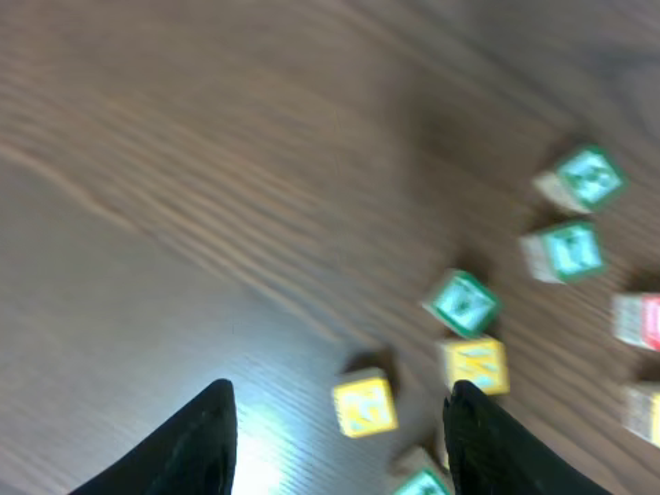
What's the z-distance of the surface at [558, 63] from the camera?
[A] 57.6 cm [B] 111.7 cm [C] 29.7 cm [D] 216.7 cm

[C] 29.7 cm

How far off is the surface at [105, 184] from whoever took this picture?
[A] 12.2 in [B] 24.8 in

[A] 12.2 in

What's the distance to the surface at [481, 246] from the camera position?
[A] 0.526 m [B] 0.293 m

[B] 0.293 m

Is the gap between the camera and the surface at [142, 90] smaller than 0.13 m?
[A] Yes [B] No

[B] No

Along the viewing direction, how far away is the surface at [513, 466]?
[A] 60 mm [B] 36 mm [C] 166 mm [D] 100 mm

[A] 60 mm

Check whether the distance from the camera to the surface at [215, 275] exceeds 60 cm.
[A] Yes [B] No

[B] No

